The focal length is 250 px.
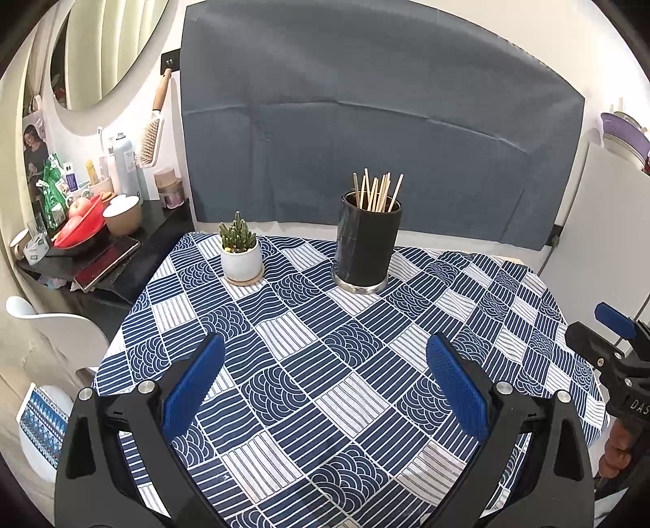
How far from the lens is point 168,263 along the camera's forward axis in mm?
478

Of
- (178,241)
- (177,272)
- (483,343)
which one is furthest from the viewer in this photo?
(178,241)

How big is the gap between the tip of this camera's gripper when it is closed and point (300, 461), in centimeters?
21.3

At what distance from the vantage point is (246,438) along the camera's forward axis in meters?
0.236

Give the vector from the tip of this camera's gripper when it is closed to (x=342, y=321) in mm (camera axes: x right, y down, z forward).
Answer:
(31, 58, 270)

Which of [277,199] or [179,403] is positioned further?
[277,199]

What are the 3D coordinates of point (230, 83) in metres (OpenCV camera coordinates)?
(-0.208, -0.401, 0.418)

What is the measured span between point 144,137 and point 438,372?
623 mm

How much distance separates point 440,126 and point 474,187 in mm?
195

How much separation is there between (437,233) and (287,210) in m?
0.413

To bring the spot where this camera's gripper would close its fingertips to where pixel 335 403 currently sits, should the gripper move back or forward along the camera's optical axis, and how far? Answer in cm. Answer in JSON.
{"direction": "forward", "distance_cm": 15.8}

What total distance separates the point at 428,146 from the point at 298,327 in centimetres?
48.4

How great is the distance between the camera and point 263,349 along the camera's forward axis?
1.136 ft

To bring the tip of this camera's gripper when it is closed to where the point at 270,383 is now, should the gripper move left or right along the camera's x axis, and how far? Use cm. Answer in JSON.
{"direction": "left", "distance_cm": 7.1}

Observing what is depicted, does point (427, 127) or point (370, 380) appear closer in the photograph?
point (370, 380)

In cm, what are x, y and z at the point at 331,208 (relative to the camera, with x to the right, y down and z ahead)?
(1.9, -13.9, 61.3)

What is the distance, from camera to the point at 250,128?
1.600 feet

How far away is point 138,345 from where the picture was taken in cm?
31.0

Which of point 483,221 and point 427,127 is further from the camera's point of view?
point 483,221

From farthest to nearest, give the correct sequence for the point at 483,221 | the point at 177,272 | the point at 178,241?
the point at 483,221
the point at 178,241
the point at 177,272

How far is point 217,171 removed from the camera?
55.0 centimetres

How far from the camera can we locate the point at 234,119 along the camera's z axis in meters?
0.473

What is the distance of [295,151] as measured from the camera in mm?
522

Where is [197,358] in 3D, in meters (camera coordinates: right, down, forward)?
(-0.050, 0.037, 0.084)

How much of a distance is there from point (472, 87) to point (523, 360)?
0.597 m

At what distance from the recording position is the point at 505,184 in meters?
0.536

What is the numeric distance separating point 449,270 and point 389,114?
378 mm
